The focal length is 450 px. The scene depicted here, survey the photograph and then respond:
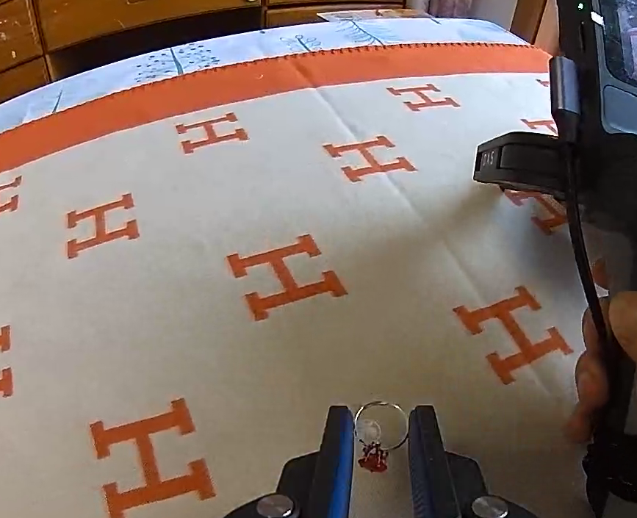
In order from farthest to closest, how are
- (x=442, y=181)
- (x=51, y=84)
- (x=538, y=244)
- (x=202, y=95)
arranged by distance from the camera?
(x=51, y=84) → (x=202, y=95) → (x=442, y=181) → (x=538, y=244)

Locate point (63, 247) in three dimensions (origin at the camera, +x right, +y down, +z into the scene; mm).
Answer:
(-151, -10, 236)

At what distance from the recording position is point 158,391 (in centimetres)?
17.8

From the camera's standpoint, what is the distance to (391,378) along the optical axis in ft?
0.60

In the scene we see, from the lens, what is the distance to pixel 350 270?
0.22 m

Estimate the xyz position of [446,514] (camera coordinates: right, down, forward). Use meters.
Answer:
(0.023, 0.047, 0.071)

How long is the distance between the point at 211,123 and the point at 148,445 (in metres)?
0.23

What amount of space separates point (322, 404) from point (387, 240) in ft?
0.33

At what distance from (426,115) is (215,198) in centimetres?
17.5

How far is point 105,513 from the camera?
14.1 centimetres

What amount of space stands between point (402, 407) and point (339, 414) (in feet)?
0.23

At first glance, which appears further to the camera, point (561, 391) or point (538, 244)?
point (538, 244)

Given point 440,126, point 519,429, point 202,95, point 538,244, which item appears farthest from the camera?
point 202,95

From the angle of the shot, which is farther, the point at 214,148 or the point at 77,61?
the point at 77,61

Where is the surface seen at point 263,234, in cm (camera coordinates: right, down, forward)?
(-2.9, -1.3, 24.0)

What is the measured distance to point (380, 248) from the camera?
0.765 feet

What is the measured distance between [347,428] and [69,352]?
6.04 inches

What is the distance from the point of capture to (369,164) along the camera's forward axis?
283 mm

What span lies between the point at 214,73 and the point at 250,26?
2.147ft

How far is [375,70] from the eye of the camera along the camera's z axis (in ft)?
1.27

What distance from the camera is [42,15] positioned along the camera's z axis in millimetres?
724

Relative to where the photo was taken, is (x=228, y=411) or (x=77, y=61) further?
(x=77, y=61)

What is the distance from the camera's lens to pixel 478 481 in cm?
8.2
